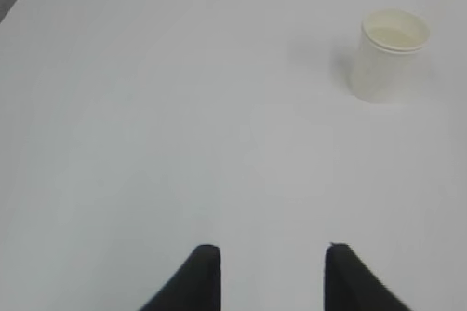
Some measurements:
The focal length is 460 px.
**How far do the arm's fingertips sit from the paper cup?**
Approximately 438 mm.

